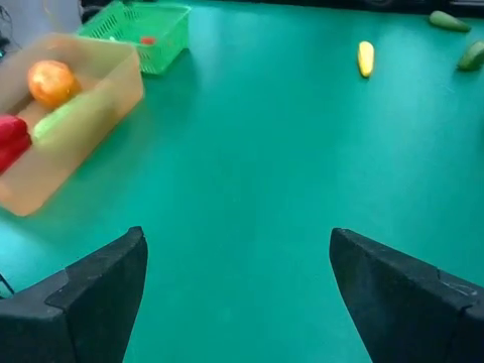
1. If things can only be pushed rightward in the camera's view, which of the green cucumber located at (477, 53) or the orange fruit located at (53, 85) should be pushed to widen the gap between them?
the green cucumber
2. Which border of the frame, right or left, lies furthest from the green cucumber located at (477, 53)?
left
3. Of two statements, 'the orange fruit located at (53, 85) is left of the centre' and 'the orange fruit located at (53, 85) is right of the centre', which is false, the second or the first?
the second
